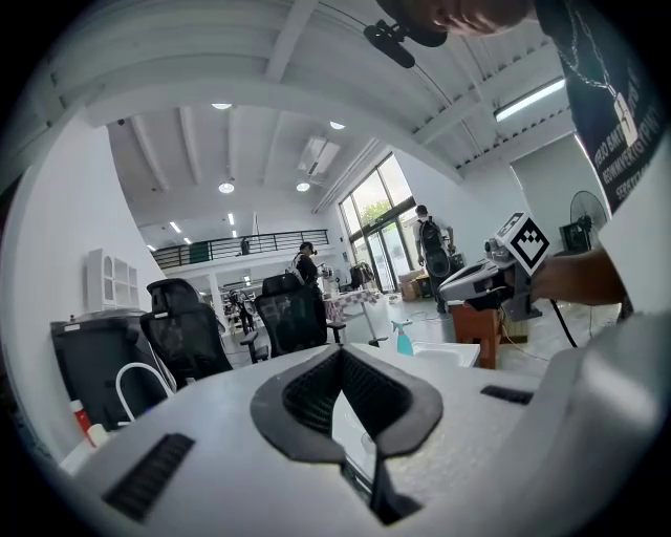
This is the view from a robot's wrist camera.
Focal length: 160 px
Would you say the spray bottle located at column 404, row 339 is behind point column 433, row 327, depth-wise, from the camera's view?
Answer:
No
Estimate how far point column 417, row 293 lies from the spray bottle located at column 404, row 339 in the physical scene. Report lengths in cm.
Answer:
366.4 cm
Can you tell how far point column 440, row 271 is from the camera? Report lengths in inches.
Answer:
87.3 in
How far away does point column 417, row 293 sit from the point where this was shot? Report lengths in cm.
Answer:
393.7 cm
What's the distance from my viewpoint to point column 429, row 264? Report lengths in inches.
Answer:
89.8 in
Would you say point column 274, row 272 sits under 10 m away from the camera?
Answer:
Yes
